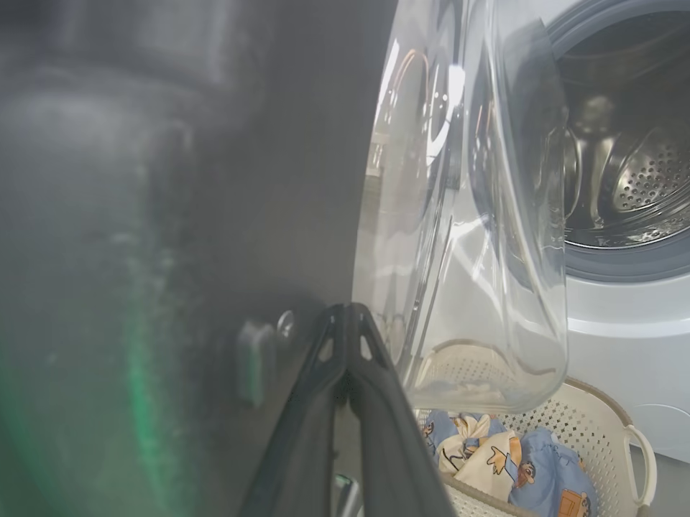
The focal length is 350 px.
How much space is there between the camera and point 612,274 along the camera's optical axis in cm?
46.1

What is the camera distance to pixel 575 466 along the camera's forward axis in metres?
0.481

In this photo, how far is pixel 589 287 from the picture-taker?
0.485 metres

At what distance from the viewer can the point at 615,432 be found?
483 mm

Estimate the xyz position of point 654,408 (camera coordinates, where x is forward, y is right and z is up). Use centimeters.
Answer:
(50.6, 45.6, -22.3)

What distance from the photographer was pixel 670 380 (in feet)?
1.560

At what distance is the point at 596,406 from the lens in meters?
0.514

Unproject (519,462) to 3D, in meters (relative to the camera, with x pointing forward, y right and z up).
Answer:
(0.493, 0.242, -0.285)

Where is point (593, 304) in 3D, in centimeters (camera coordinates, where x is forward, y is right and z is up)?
(49.2, 34.9, -6.6)

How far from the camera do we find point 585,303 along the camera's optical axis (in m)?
0.496

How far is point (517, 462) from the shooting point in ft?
1.613

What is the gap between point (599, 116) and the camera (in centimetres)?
56.4
